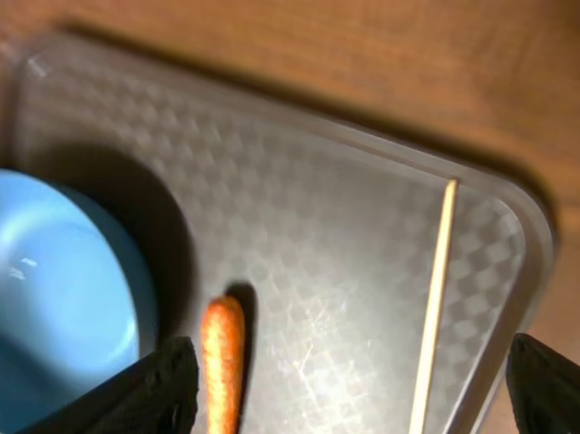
How close are the fingertips to the small light-blue bowl near x=54, y=324, distance-wise?
A) 49.6 cm B) 34.2 cm
Answer: B
Is the carrot near x=223, y=319 inside 40 cm of the manipulator's finger tips?
A) Yes B) No
Answer: A
